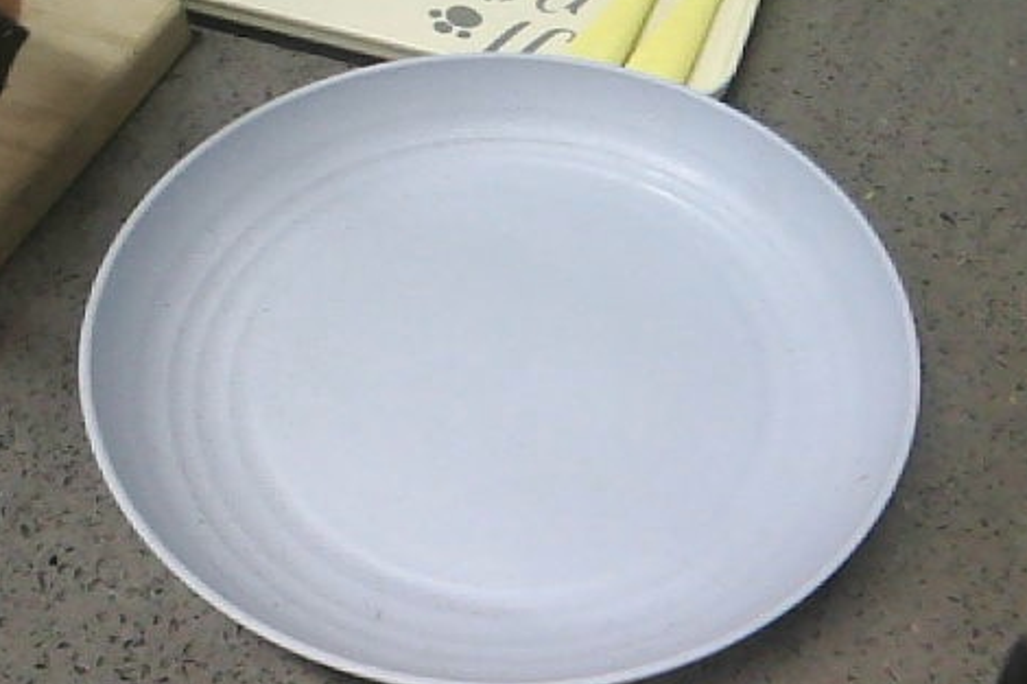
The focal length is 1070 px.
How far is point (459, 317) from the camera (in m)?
0.33
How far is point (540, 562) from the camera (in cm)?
28.5
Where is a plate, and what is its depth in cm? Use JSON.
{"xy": [499, 368], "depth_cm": 32.1}
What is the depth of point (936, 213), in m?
0.38
